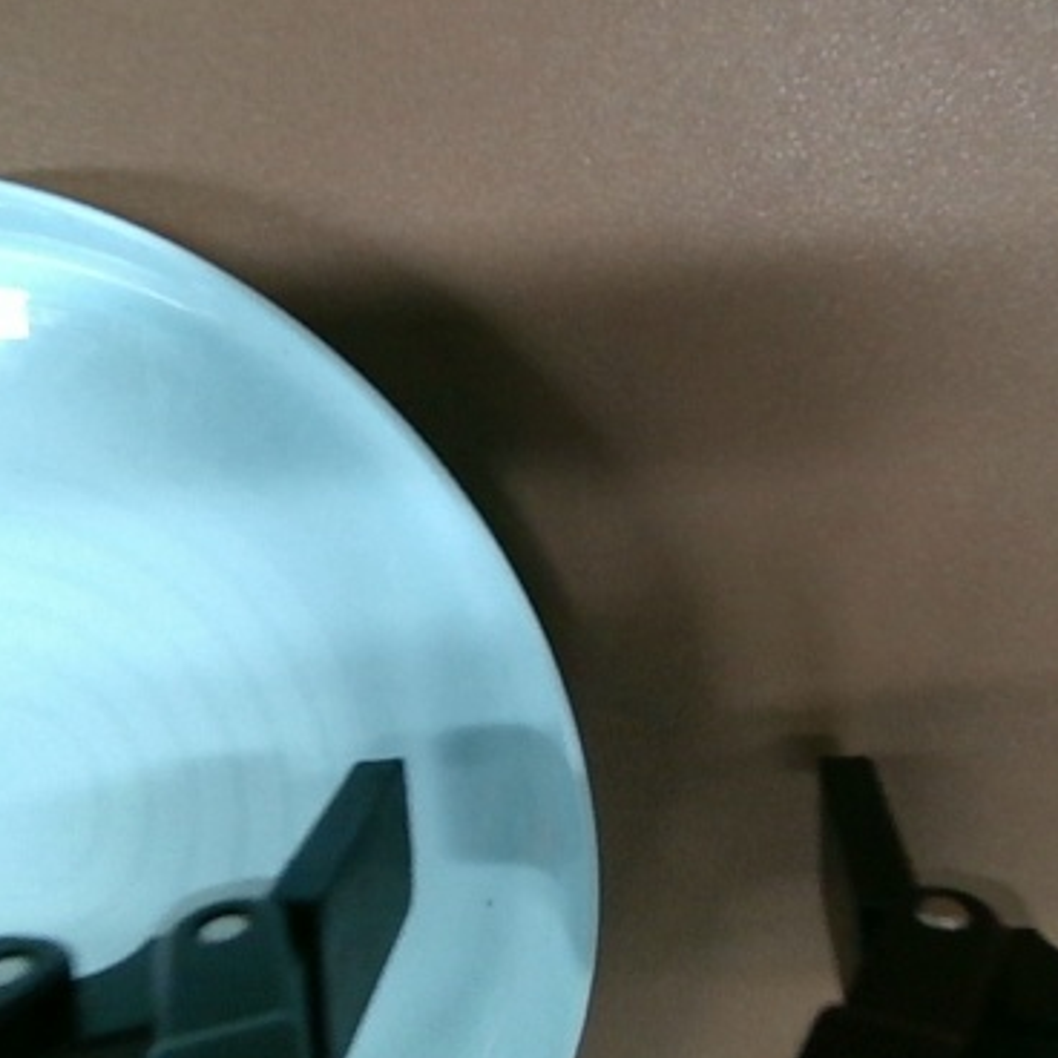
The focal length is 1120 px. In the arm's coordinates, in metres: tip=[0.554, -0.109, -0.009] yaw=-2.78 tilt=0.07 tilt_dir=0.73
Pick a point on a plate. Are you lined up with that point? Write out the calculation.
Plate: pixel (104, 631)
Going straight down, the gripper lands at: (612, 809)
Error right in the picture ≈ -0.073 m
Error up in the picture ≈ 0.028 m
Picture right, in the arm's axes = (cos(yaw), sin(yaw)) = (cos(-2.78), sin(-2.78)) = (-0.935, -0.354)
Picture up, in the arm's axes = (-sin(yaw), cos(yaw)) = (0.354, -0.935)
Move = error right × picture right + error up × picture up = -0.073 × (-0.935, -0.354) + 0.028 × (0.354, -0.935) = (0.078, 0.000) m
Goal = tip + move = (0.554, -0.109) + (0.078, 0.000) = (0.632, -0.109) m
Length of the move = √(0.078² + 0.000²) = 0.078 m
Lined up (within 0.02 m)? 0.078 ≥ 0.02, so no
